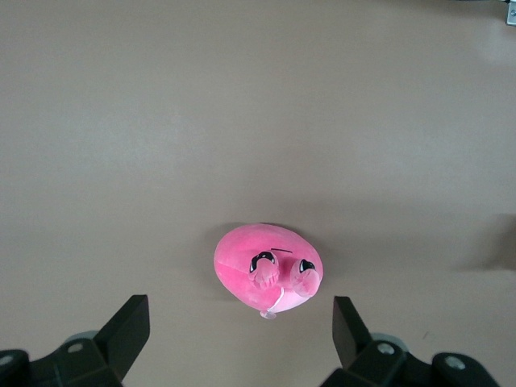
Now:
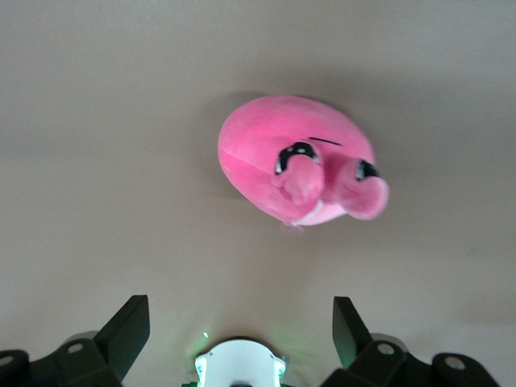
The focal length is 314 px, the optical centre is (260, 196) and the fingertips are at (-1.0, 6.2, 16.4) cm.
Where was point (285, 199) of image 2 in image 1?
[258, 289]
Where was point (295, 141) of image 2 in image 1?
[261, 251]
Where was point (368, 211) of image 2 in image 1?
[309, 291]
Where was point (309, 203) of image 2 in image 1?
[272, 290]
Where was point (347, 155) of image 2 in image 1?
[296, 258]
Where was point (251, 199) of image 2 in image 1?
[238, 296]
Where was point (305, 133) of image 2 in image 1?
[268, 246]
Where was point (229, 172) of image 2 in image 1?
[221, 277]
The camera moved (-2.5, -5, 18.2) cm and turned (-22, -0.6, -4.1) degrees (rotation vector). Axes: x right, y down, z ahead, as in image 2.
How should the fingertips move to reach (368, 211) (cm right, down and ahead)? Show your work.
In image 1: (309, 291)
Lens distortion: small
With the camera's turn undone = (309, 291) rotated by (22, 0.6, 4.1) degrees = (308, 171)
Shift in x = 308 - 368 = -60 px
Pixels from centre = 308 - 260 = 48 px
Depth = (focal length * move right - pixels from centre * move ahead) / shift = (314 * (-2.5) - 48 * 18.2) / (-60) = (-785 - 873.6) / (-60) = -1658.6 / (-60) = 27.6 cm
Right of the camera = (x - centre x) * depth / focal length = (368 - 260) * 27.6 / 314 = 9.5 cm
Down from the camera = (y - centre y) * depth / focal length = (211 - 196) * 27.6 / 314 = 1.3 cm
From the fingertips = (right, down, depth) - fingertips = (9.5, 1.3, 27.6) - (-1.0, 6.2, 16.4) = (10.5, -4.9, 11.2) cm
Between the fingers? no
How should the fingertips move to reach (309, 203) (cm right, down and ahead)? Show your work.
In image 1: (272, 290)
Lens distortion: small
With the camera's turn undone = (272, 290) rotated by (22, 0.6, 4.1) degrees = (273, 167)
Shift in x = 273 - 309 = -36 px
Pixels from centre = 273 - 260 = 13 px
Depth = (focal length * move right - pixels from centre * move ahead) / shift = (314 * (-2.5) - 13 * 18.2) / (-36) = (-785 - 236.6) / (-36) = -1021.6 / (-36) = 28.4 cm
Right of the camera = (x - centre x) * depth / focal length = (309 - 260) * 28.4 / 314 = 4.4 cm
Down from the camera = (y - centre y) * depth / focal length = (203 - 196) * 28.4 / 314 = 0.6 cm
From the fingertips = (right, down, depth) - fingertips = (4.4, 0.6, 28.4) - (-1.0, 6.2, 16.4) = (5.4, -5.6, 12.0) cm
Between the fingers? no
